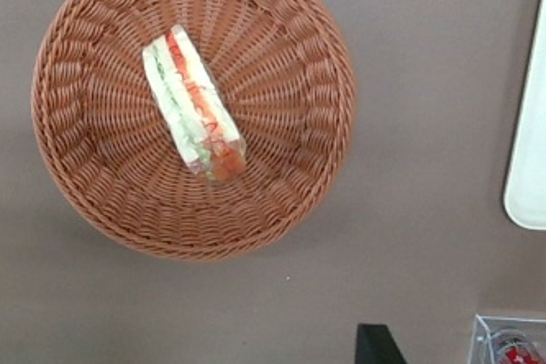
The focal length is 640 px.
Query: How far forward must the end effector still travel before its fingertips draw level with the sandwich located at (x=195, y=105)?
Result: The sandwich located at (x=195, y=105) is 0.373 metres ahead.
